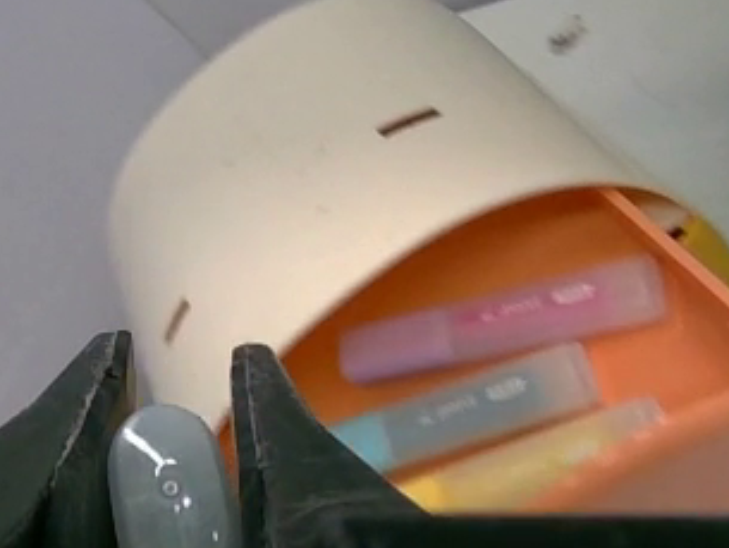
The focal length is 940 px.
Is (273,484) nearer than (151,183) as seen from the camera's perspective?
Yes

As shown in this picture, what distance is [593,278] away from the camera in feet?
1.080

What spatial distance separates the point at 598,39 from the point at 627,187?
0.336 meters

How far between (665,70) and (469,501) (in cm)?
37.2

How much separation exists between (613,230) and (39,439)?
0.896 feet

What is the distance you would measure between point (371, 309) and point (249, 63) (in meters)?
0.119

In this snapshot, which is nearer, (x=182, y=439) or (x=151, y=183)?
(x=182, y=439)

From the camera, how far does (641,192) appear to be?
0.332m

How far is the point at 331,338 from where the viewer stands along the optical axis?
36.2 cm

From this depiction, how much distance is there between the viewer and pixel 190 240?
1.180 feet

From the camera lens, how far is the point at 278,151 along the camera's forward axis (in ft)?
1.158

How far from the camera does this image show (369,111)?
351mm

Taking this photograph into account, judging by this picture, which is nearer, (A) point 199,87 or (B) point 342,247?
(B) point 342,247

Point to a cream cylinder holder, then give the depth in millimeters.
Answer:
[335,183], 329 millimeters

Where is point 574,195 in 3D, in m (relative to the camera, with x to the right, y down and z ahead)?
(0.074, -0.029, 0.353)

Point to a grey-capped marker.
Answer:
(173, 508)

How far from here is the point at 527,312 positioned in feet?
1.091

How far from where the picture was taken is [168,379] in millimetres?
351

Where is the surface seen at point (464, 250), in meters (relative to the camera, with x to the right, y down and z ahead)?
(0.036, -0.009, 0.359)
